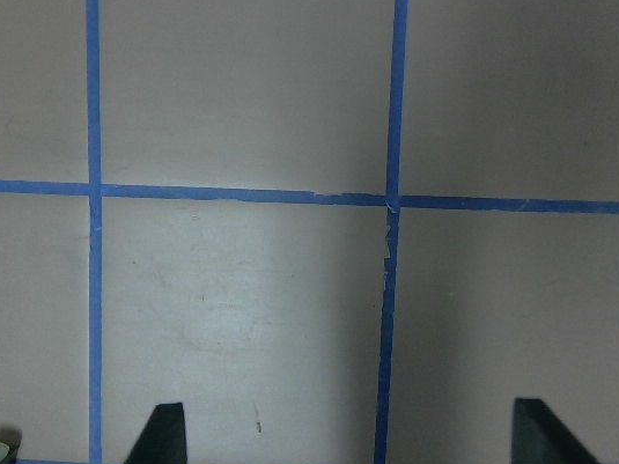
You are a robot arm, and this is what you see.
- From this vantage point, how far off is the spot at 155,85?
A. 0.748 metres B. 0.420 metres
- B. 0.420 metres
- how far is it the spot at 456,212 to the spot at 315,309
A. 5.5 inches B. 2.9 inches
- A. 5.5 inches
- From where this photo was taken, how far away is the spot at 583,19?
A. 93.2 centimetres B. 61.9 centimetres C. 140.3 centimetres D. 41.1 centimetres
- D. 41.1 centimetres
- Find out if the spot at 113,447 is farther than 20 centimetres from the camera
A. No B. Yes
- B. Yes
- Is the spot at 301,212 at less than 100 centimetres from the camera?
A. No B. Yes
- B. Yes
